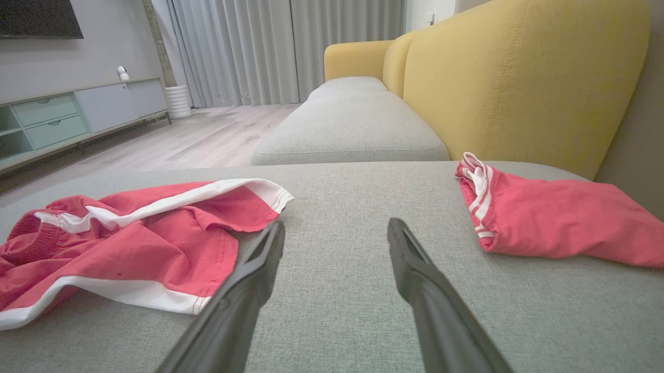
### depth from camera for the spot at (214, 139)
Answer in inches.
88.4

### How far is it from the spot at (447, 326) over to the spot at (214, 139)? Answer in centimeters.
250.9

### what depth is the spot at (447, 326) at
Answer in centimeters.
6.5

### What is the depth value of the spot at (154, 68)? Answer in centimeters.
301.7

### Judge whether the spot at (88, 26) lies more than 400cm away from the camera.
no

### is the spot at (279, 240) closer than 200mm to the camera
yes

